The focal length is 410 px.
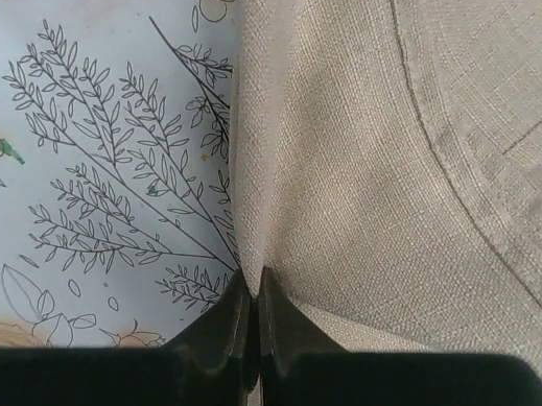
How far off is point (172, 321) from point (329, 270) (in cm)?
6.4

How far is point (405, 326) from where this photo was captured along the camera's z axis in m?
0.146

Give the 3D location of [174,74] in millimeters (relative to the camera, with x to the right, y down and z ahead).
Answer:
(-31, -41, 133)

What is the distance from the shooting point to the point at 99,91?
13.3 centimetres

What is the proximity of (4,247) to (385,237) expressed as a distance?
138 mm

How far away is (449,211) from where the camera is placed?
14.2cm

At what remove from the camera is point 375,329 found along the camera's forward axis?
0.490 ft

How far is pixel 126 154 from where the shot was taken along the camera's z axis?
0.139 meters

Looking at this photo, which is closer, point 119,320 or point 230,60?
point 230,60

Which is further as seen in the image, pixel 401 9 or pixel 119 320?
pixel 119 320

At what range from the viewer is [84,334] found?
15.7 cm

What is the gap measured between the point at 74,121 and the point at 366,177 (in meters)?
0.100

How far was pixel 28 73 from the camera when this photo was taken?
131 millimetres

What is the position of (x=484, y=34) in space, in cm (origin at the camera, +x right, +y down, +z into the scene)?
(6.6, -5.2, 13.2)

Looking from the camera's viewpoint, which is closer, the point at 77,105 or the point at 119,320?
the point at 77,105

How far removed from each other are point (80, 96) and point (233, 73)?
5.1 cm

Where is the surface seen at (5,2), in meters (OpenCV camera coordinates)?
(-0.081, -0.061, 0.126)

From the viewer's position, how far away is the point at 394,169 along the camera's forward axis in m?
0.142

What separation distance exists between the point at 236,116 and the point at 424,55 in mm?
63

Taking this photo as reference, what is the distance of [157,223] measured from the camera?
0.146 meters
